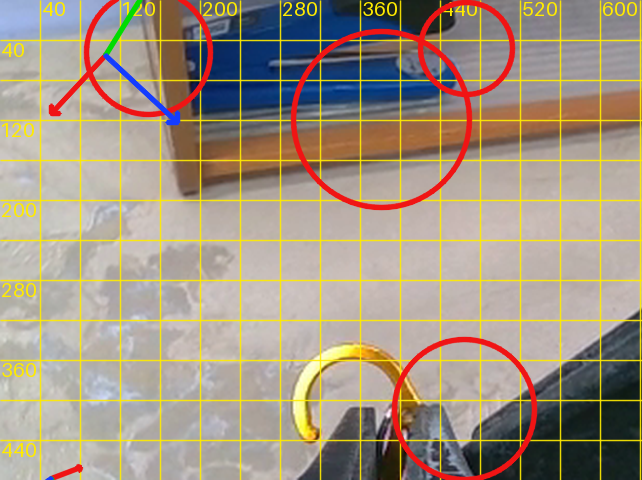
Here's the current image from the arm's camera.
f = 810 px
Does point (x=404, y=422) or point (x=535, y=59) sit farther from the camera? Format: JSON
{"result": "point (x=535, y=59)"}
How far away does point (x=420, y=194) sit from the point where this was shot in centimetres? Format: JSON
{"result_cm": 43.0}
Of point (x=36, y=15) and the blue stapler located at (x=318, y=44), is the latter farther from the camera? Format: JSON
{"result": false}
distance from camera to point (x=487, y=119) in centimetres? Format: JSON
{"result_cm": 43.6}
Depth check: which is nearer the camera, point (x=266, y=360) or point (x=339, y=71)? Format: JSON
{"result": "point (x=266, y=360)"}
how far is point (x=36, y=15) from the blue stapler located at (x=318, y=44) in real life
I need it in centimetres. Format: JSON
{"result_cm": 18.8}
